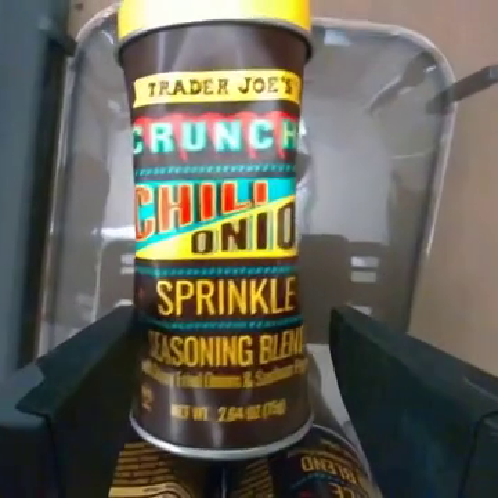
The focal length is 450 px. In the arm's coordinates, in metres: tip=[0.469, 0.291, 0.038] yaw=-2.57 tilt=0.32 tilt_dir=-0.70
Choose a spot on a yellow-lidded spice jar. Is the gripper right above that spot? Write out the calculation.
Yellow-lidded spice jar: at (219, 237)
Spot straight below the gripper: (235, 331)
Gap right in the picture ≈ -0.003 m
Gap up in the picture ≈ 0.023 m
Picture right, in the arm's axes = (cos(yaw), sin(yaw)) = (cos(-2.57), sin(-2.57)) = (-0.841, -0.541)
Picture up, in the arm's axes = (-sin(yaw), cos(yaw)) = (0.541, -0.841)
Move = gap right × picture right + gap up × picture up = -0.003 × (-0.841, -0.541) + 0.023 × (0.541, -0.841) = (0.015, -0.018) m
Target = tip + move = (0.469, 0.291) + (0.015, -0.018) = (0.484, 0.273) m
Length of the move = √(0.015² + (-0.018)²) = 0.023 m
Lined up (within 0.02 m)? 0.023 ≥ 0.02, so no
